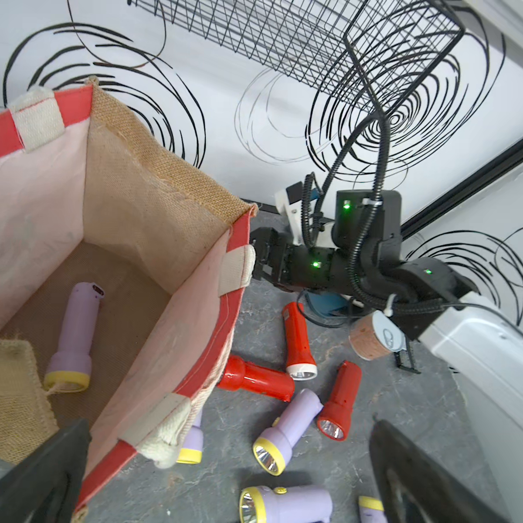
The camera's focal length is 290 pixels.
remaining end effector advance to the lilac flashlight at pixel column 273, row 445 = 0.17m.
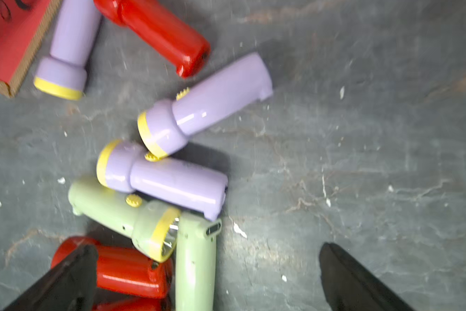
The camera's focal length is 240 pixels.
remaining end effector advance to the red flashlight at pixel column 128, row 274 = 0.08m.
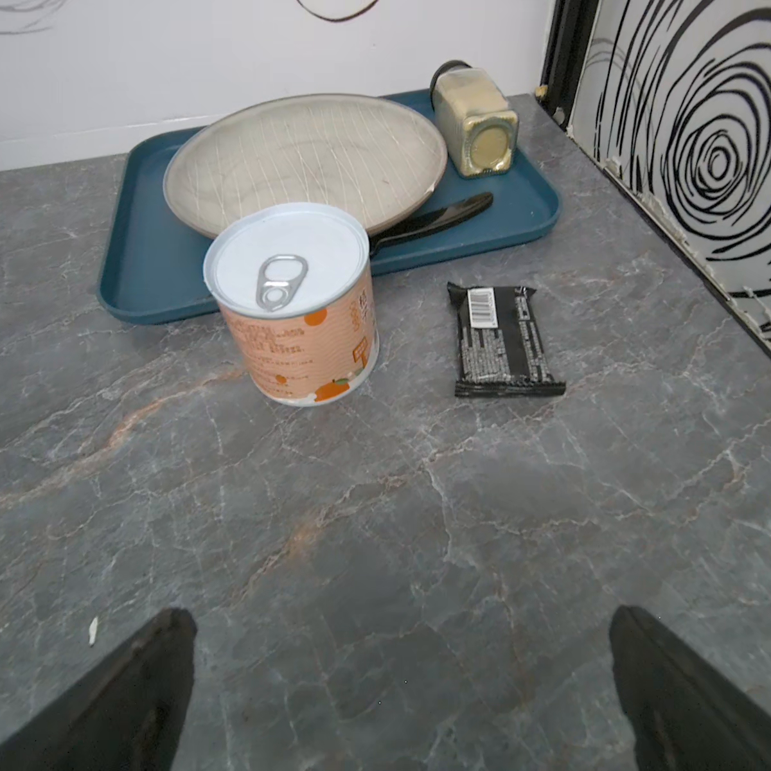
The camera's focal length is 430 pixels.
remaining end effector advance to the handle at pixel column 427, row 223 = 0.25m.
